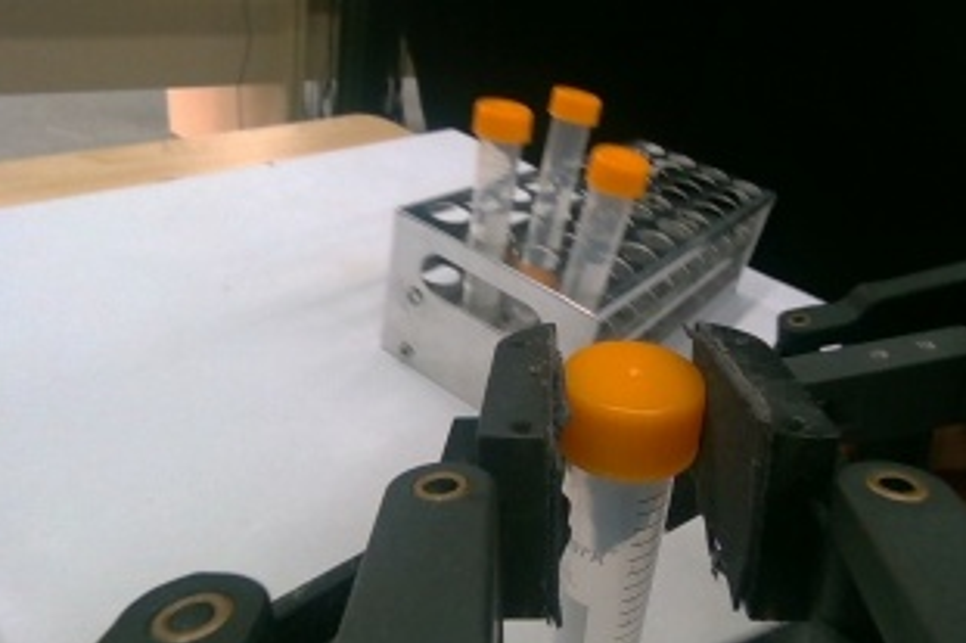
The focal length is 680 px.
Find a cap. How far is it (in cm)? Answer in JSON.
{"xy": [616, 163], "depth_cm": 23.4}
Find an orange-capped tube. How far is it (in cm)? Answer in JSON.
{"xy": [635, 392], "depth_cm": 10.0}
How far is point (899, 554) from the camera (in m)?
0.060
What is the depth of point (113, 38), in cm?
134.6
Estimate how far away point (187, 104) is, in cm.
196.2
